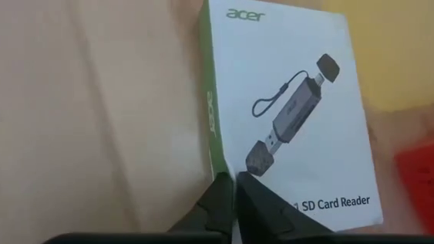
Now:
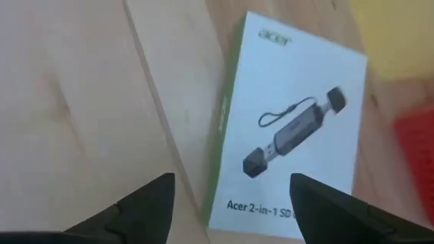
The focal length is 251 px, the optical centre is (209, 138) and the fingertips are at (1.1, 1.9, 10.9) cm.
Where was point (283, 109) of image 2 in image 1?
[275, 91]
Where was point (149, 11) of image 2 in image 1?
out of view
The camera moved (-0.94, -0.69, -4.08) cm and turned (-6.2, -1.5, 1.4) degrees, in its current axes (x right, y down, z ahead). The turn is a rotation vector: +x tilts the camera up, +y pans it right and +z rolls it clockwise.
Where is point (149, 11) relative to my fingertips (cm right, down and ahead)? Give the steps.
Match in image 1: out of view, so can't triangulate
Depth by eye: about 13.6 cm
Right of the camera = (x - centre x) * depth / focal length = (149 - 209) * 13.6 / 251 = -3.3 cm
Down from the camera = (y - centre y) * depth / focal length = (11 - 138) * 13.6 / 251 = -6.9 cm
Offset = (right, down, depth) - fingertips = (-3.3, -6.9, 13.6) - (1.1, 1.9, 10.9) = (-4.4, -8.8, 2.7) cm
Is that point where the fingertips would close? no
